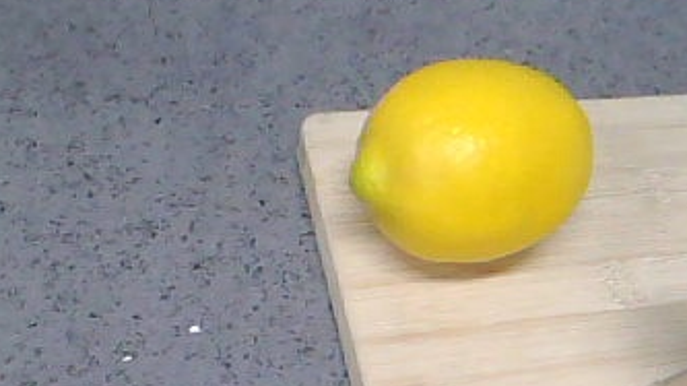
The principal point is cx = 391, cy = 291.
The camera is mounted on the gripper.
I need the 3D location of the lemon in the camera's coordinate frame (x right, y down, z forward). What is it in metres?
(0.024, -0.037, 0.306)
